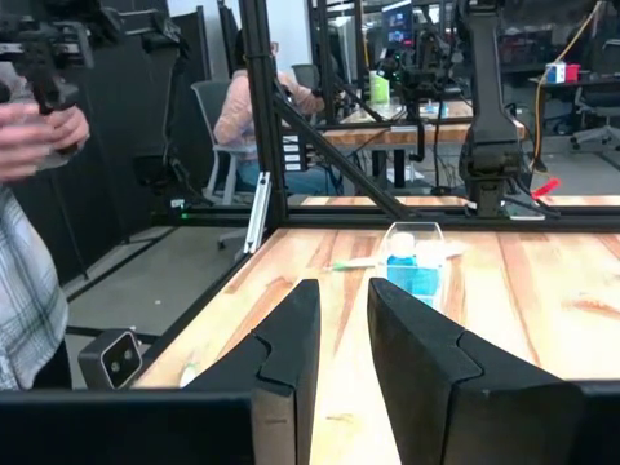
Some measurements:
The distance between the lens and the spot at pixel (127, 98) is 302.4 cm.
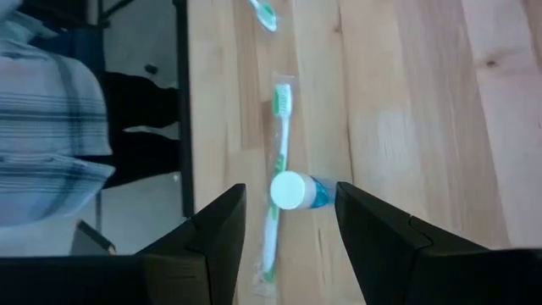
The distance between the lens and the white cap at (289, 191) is 16.2 cm.
